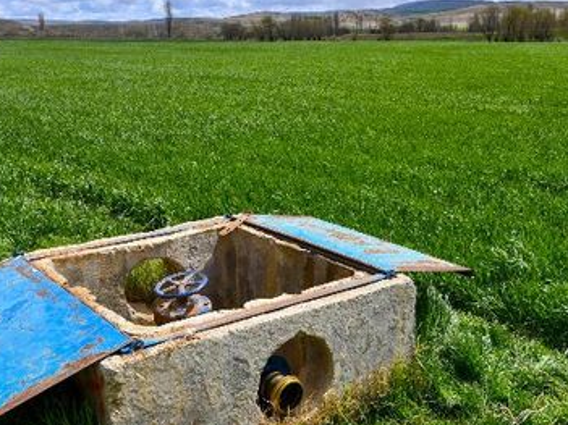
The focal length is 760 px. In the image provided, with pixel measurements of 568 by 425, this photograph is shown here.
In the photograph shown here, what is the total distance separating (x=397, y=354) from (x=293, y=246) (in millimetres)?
1133

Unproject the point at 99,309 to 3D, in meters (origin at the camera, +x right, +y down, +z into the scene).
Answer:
(-1.02, 0.54, 4.20)

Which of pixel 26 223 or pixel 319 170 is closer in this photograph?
pixel 26 223

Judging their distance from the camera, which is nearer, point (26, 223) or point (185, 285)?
point (185, 285)

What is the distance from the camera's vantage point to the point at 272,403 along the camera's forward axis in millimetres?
4328

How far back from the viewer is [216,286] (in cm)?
612

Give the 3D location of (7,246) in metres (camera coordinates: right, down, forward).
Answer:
(-2.78, 0.34, 7.62)

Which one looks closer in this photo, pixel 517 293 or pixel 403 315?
pixel 403 315

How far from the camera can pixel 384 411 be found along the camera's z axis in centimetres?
469

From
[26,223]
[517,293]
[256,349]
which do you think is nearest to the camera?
[256,349]

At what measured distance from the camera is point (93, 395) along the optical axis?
389cm

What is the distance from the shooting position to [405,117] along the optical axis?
17633 mm

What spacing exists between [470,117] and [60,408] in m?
15.0

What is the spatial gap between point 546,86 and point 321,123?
13079 millimetres

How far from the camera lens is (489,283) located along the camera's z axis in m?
6.49

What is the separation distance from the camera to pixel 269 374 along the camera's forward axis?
4522 mm

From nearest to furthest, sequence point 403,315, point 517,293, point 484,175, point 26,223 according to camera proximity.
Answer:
point 403,315 < point 517,293 < point 26,223 < point 484,175

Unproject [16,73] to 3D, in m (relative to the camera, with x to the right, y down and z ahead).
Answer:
(-12.90, -6.73, 36.62)

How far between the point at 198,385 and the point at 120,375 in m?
0.45

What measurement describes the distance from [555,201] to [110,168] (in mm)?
6617

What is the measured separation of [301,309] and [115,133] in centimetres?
1206

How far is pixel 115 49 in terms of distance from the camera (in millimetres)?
73952

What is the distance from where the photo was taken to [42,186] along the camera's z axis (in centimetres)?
1078
